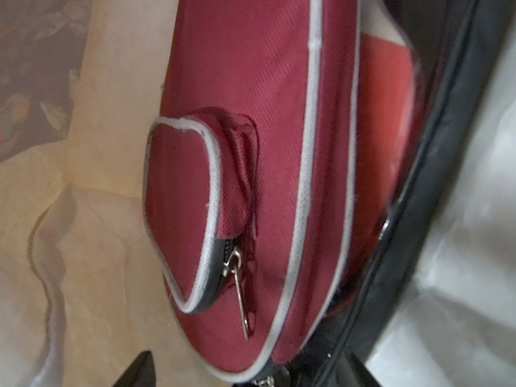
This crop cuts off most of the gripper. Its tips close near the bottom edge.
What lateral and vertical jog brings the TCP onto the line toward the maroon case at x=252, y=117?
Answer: Left: 0.002 m, up: 0.063 m.
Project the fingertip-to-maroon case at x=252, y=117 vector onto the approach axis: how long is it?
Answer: Approx. 0.052 m.
